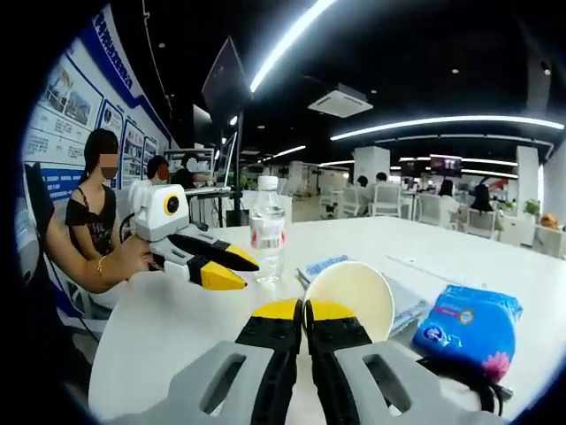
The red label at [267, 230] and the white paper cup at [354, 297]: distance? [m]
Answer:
Somewhere around 0.180 m.
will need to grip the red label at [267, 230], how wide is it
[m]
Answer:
It's about 0.053 m across.
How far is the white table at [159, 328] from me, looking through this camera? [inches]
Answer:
6.1 in, roughly.
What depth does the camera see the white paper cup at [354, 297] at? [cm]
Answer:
The white paper cup at [354, 297] sits about 12.9 cm away.
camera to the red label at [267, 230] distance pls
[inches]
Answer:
11.0 in.
